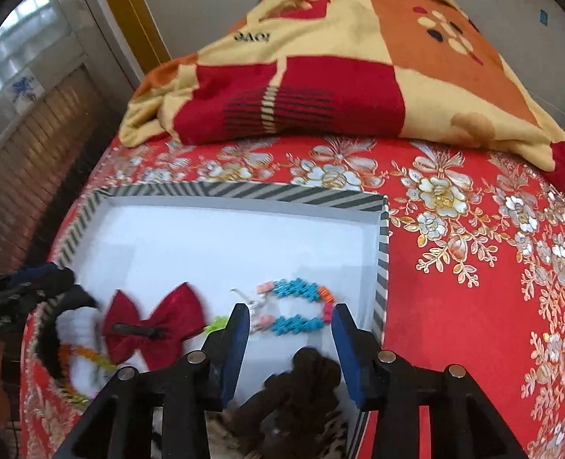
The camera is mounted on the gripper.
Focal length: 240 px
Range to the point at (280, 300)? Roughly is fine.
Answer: 17 cm
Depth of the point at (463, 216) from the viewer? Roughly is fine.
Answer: 18 cm
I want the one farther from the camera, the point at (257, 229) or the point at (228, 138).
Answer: the point at (228, 138)
